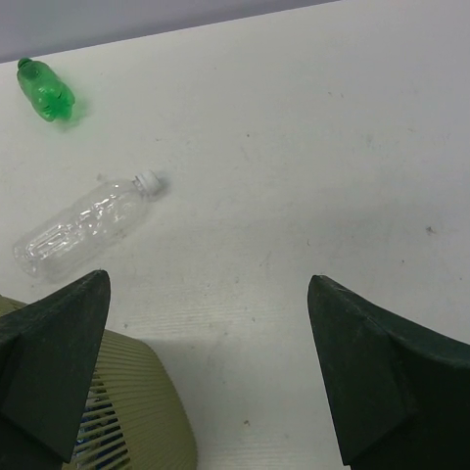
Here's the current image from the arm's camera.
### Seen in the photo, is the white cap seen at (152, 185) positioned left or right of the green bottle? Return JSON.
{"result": "right"}

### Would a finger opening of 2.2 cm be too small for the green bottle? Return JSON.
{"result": true}

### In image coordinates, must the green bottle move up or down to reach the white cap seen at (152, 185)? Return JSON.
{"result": "down"}

